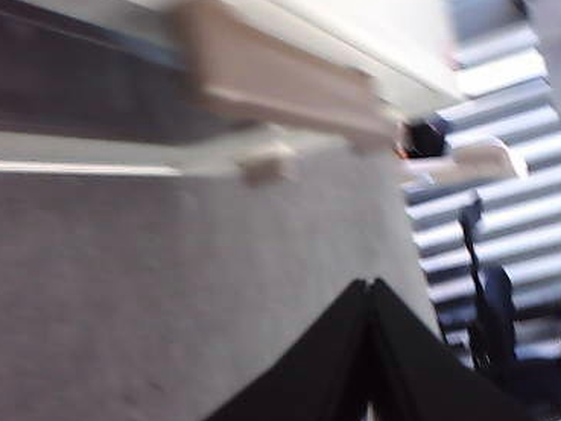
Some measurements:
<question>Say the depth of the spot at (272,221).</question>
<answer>approx. 0.600 metres</answer>
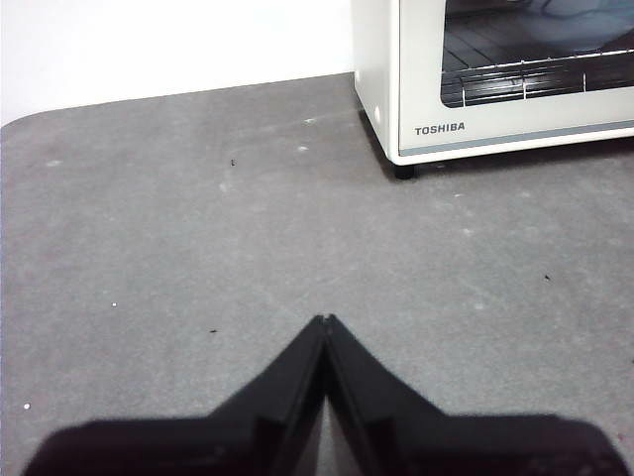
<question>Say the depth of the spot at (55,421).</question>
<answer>approx. 0.240 metres</answer>
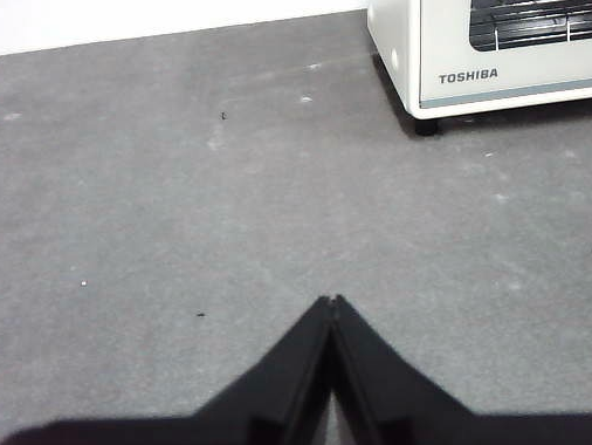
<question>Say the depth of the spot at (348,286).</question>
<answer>approx. 0.290 metres</answer>
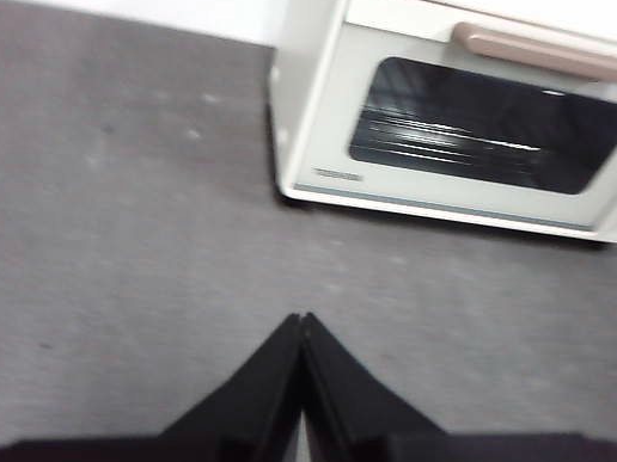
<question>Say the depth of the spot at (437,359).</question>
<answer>approx. 0.387 metres</answer>
